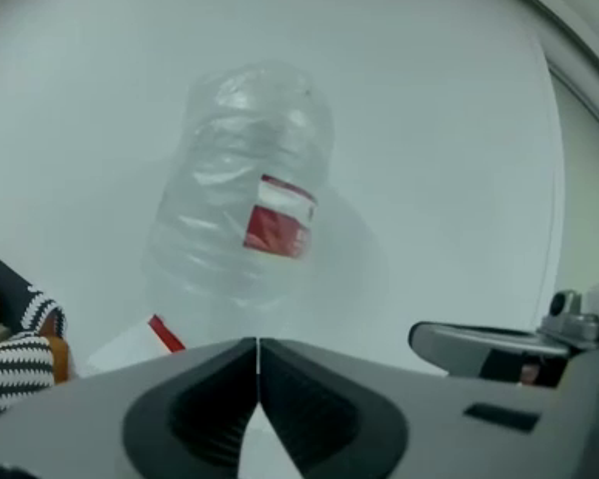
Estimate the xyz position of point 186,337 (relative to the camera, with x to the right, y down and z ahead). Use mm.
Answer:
(-161, 146, 302)

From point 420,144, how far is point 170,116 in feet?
2.41

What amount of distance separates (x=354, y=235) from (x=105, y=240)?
70.9 centimetres

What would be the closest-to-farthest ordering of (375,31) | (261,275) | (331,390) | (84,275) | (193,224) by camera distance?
(331,390) → (193,224) → (261,275) → (84,275) → (375,31)

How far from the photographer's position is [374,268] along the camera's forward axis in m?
0.60

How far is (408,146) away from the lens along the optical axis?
61.7cm

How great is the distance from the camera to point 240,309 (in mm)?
316

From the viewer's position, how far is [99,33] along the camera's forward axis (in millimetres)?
527

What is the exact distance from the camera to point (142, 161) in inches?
21.90

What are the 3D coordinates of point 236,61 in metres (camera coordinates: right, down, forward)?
(-0.174, -0.545, 0.579)

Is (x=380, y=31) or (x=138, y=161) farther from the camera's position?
(x=380, y=31)

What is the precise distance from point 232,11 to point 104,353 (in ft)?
3.39

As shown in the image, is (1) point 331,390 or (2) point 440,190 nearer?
(1) point 331,390

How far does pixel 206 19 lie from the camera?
1.878ft

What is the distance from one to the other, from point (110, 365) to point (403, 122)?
2.811ft

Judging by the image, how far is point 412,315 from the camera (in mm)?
614

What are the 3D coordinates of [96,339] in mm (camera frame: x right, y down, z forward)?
(-626, 331, 542)

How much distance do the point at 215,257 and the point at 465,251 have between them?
69.0 cm

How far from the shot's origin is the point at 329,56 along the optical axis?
1.972ft

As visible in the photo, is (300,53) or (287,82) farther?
(300,53)

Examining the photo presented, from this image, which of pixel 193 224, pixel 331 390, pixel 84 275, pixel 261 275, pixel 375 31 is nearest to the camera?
pixel 331 390

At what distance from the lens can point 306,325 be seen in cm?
58.2

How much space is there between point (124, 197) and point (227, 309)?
20.53 inches
